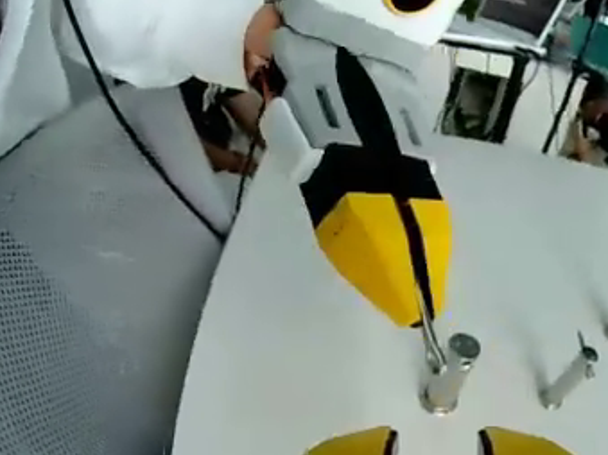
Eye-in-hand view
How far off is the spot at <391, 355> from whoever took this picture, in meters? 0.258
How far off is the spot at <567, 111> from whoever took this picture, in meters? 1.710
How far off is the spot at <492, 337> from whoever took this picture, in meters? 0.265
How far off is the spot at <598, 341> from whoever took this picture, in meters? 0.251
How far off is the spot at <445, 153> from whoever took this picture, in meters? 0.539
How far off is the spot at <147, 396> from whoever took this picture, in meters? 0.258
